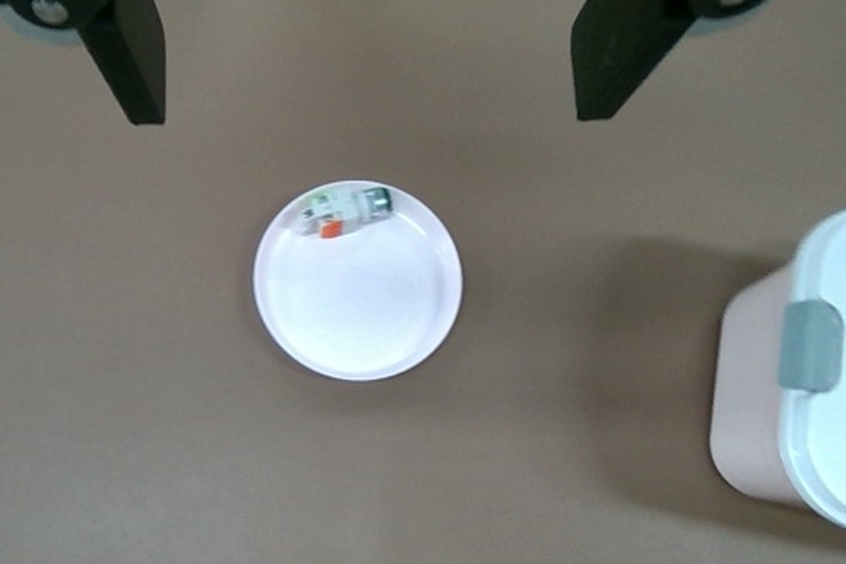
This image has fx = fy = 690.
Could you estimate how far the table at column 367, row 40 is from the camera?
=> 0.677m
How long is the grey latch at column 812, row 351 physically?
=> 0.066m
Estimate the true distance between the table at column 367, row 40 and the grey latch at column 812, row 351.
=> 0.473m
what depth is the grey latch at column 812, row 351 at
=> 0.478m
